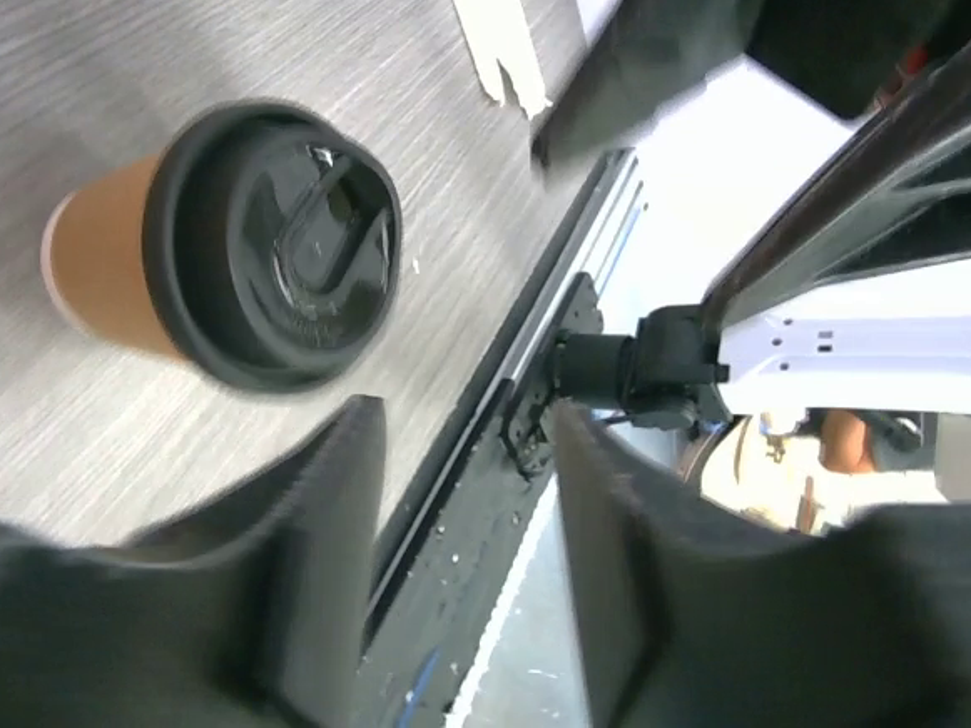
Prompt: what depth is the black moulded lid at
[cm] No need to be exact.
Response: Measured from the camera, the black moulded lid is 18cm away.

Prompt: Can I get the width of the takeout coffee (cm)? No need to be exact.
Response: The takeout coffee is roughly 10cm across.

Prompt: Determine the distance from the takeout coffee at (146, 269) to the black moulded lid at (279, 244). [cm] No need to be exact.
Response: The distance of the takeout coffee from the black moulded lid is about 3cm.

